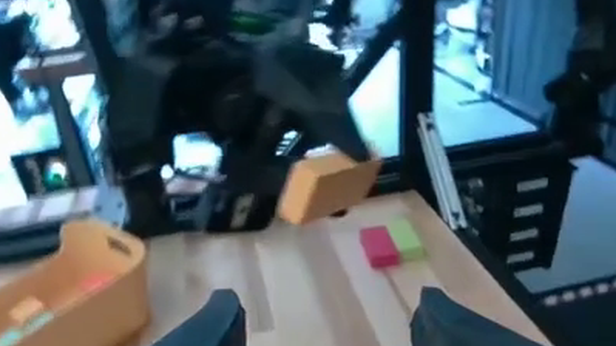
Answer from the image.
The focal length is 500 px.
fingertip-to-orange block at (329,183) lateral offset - 0.014 m right
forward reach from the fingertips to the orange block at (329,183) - 0.147 m
